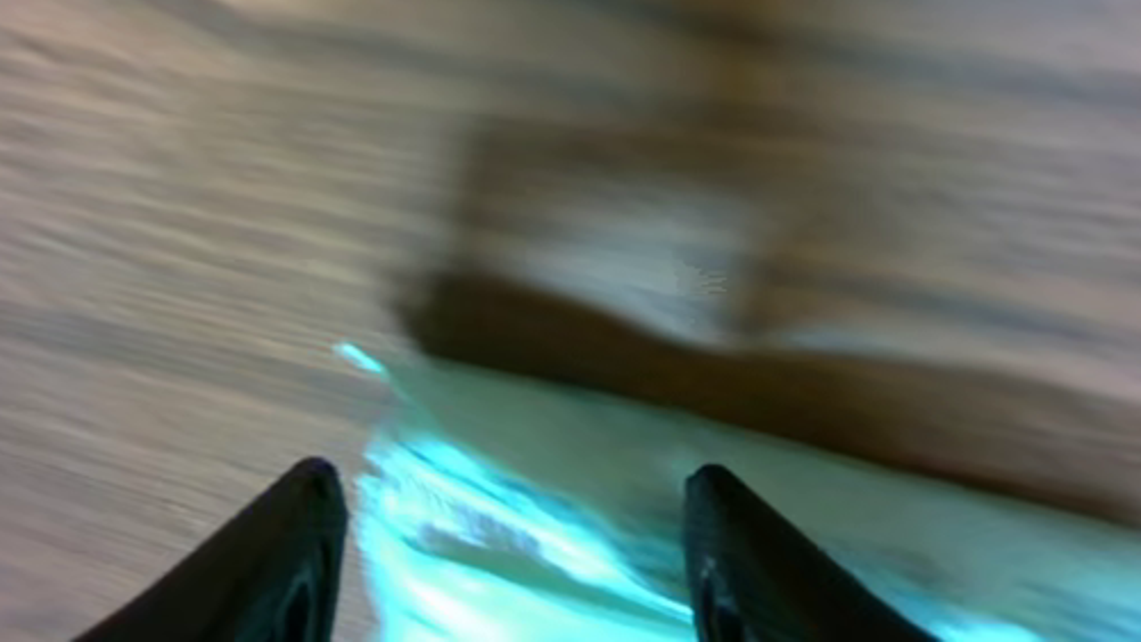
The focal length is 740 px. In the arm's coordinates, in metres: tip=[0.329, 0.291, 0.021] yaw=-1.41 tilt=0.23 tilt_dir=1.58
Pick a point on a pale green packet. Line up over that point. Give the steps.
Pale green packet: at (522, 486)
Going straight down, the gripper lands at: (557, 384)
Error right in the picture ~ -0.003 m
Error up in the picture ~ -0.013 m
Picture right, in the arm's axes = (cos(yaw), sin(yaw)) = (cos(-1.41), sin(-1.41)) = (0.160, -0.987)
Picture up, in the arm's axes = (-sin(yaw), cos(yaw)) = (0.987, 0.160)
Move = error right * picture right + error up * picture up = -0.003 * (0.160, -0.987) + (-0.013) * (0.987, 0.160) = (-0.013, 0.001) m
New position = tip + move = (0.329, 0.291) + (-0.013, 0.001) = (0.316, 0.292) m
Distance to move = sqrt((-0.013)**2 + 0.001**2) = 0.013 m
Lined up already (within 0.02 m)? 0.013 < 0.02, so yes
